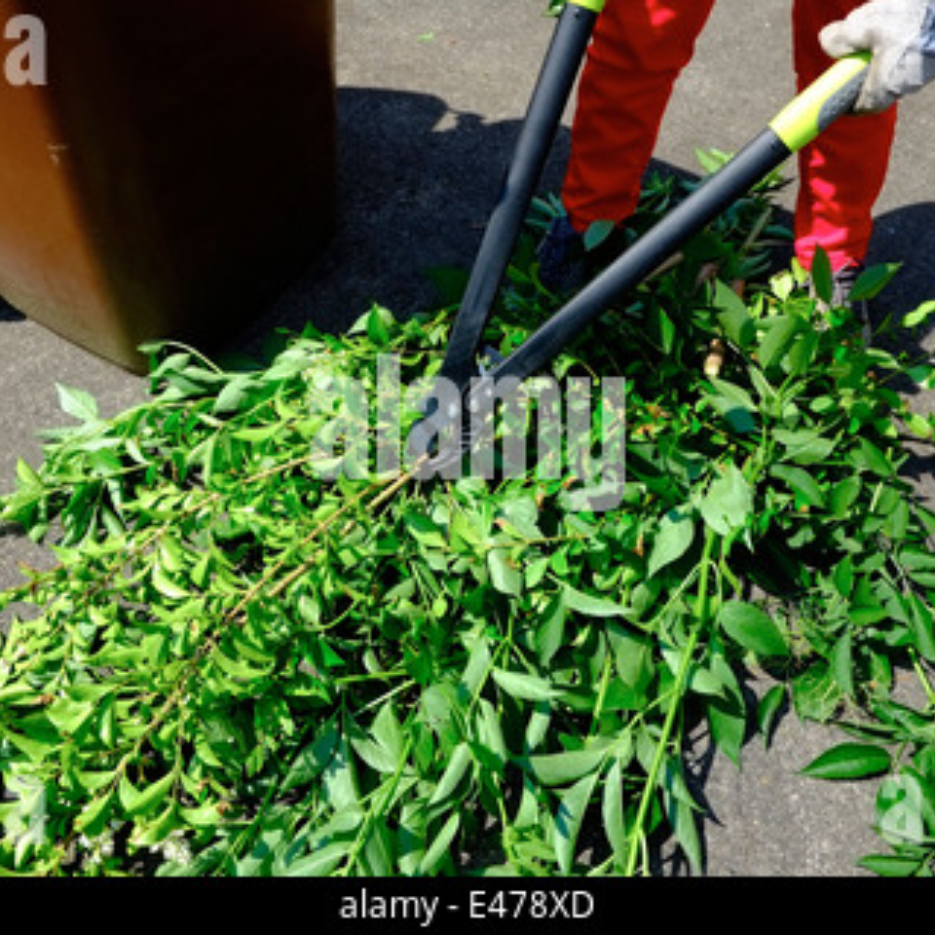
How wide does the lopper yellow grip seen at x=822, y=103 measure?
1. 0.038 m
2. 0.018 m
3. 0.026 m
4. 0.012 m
1

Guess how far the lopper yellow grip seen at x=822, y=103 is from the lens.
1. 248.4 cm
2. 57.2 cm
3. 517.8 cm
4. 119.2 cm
4

